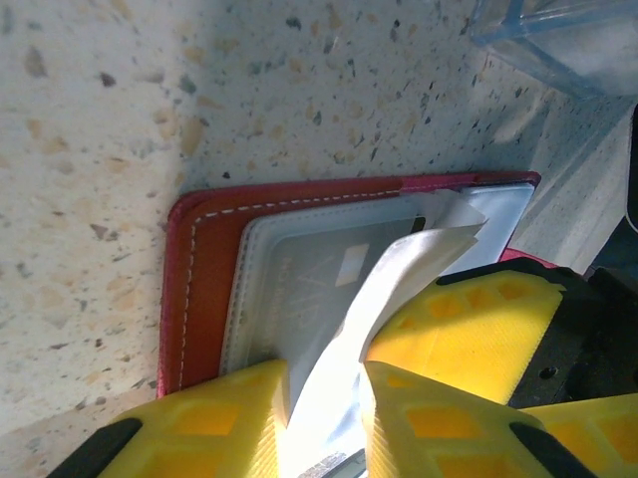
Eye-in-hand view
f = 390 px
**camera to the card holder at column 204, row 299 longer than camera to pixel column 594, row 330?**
No.

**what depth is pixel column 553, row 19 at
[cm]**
8.4 centimetres.

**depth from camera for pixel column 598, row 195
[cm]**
31.5 centimetres.

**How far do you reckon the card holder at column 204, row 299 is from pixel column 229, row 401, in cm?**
1.9 centimetres.

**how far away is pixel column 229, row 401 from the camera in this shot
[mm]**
70 millimetres.

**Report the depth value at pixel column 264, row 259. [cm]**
7.2 centimetres.

